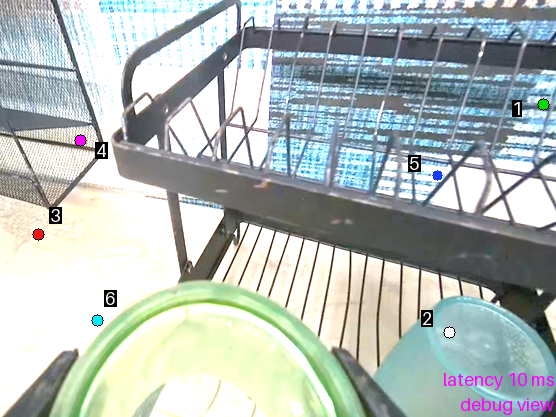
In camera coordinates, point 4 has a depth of 42 centimeters.
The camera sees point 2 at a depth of 22 centimeters.
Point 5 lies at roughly 45 centimeters from the camera.
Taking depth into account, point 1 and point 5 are 11 centimeters apart.
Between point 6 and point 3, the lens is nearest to point 6.
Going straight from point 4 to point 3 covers 14 centimeters.
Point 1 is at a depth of 39 centimeters.
